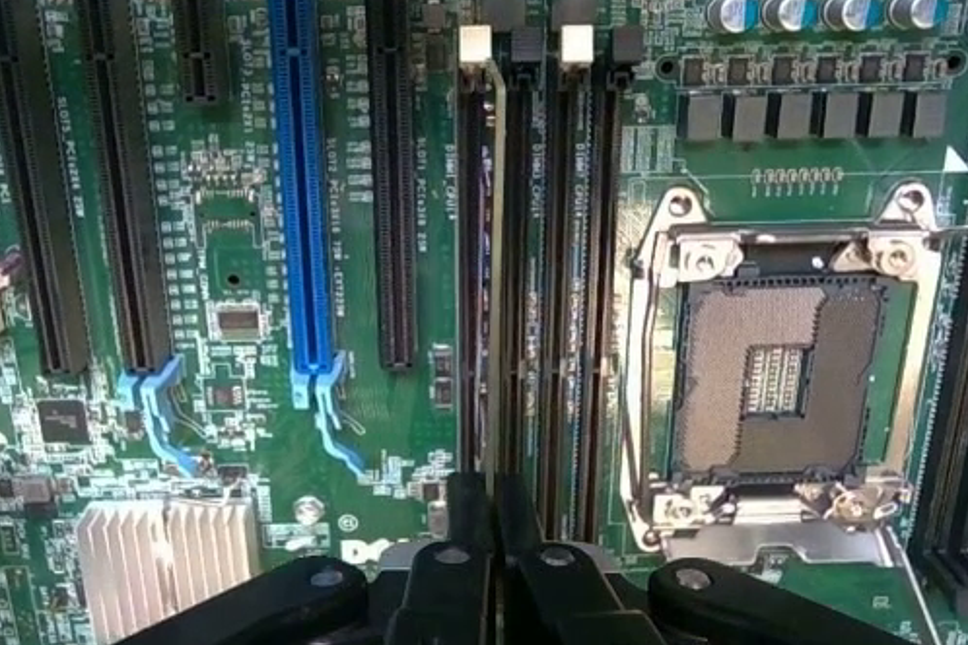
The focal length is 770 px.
[request] How wide does the CPU socket at <774, 346> measure? Round it. Use a full sentence.
[reply] The estimated width of the CPU socket at <774, 346> is 3 inches.
[request] The CPU socket at <774, 346> — depth? Round it. Use a full sentence.
[reply] The distance between the lens and the CPU socket at <774, 346> is 8 inches.
